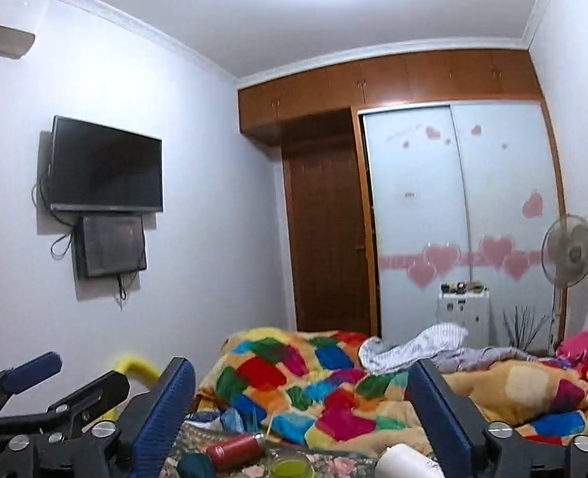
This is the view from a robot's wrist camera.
In this image, is point (542, 437) over 100 centimeters away from the camera? Yes or no?
No
point (515, 134) or point (261, 154) nearer to camera
Point (515, 134)
Under 20 centimeters from the camera, point (306, 471)? Yes or no?
No
what depth is point (271, 18) at
187 centimeters
